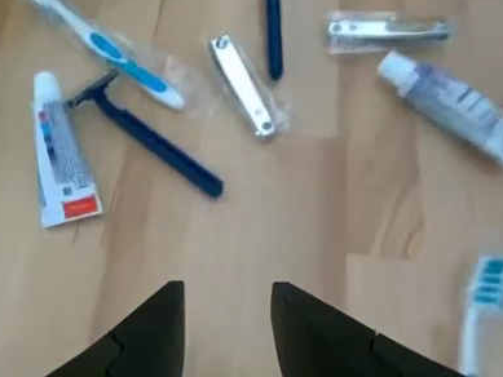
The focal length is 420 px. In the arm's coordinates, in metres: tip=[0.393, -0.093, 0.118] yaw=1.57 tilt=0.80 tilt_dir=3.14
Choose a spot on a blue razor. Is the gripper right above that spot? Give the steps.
Blue razor: at (157, 137)
Where the gripper would land: (212, 370)
Error right in the image ≈ -0.033 m
Error up in the image ≈ 0.138 m
Image right, in the arm's axes = (cos(yaw), sin(yaw)) = (cos(1.57), sin(1.57)) = (0.001, 1.000)
Image up, in the arm's axes = (-sin(yaw), cos(yaw)) = (-1.000, 0.001)
Move = error right · image right + error up · image up = -0.033 · (0.001, 1.000) + 0.138 · (-1.000, 0.001) = (-0.138, -0.033) m
New position = tip + move = (0.393, -0.093) + (-0.138, -0.033) = (0.255, -0.126) m
Length of the move = √((-0.138)² + (-0.033)²) = 0.142 m
Lined up (within 0.02 m)? 0.142 ≥ 0.02, so no
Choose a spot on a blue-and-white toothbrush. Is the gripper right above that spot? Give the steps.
Blue-and-white toothbrush: at (104, 47)
Where the gripper would land: (212, 370)
Error right in the image ≈ -0.072 m
Error up in the image ≈ 0.211 m
Image right, in the arm's axes = (cos(yaw), sin(yaw)) = (cos(1.57), sin(1.57)) = (0.001, 1.000)
Image up, in the arm's axes = (-sin(yaw), cos(yaw)) = (-1.000, 0.001)
Move = error right · image right + error up · image up = -0.072 · (0.001, 1.000) + 0.211 · (-1.000, 0.001) = (-0.211, -0.072) m
New position = tip + move = (0.393, -0.093) + (-0.211, -0.072) = (0.182, -0.165) m
Length of the move = √((-0.211)² + (-0.072)²) = 0.223 m
Lined up (within 0.02 m)? 0.223 ≥ 0.02, so no
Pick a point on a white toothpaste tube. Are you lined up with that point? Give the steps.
White toothpaste tube: at (61, 149)
Where the gripper would land: (212, 370)
Error right in the image ≈ -0.090 m
Error up in the image ≈ 0.126 m
Image right, in the arm's axes = (cos(yaw), sin(yaw)) = (cos(1.57), sin(1.57)) = (0.001, 1.000)
Image up, in the arm's axes = (-sin(yaw), cos(yaw)) = (-1.000, 0.001)
Move = error right · image right + error up · image up = -0.090 · (0.001, 1.000) + 0.126 · (-1.000, 0.001) = (-0.126, -0.090) m
New position = tip + move = (0.393, -0.093) + (-0.126, -0.090) = (0.267, -0.183) m
Length of the move = √((-0.126)² + (-0.090)²) = 0.155 m
Lined up (within 0.02 m)? 0.155 ≥ 0.02, so no
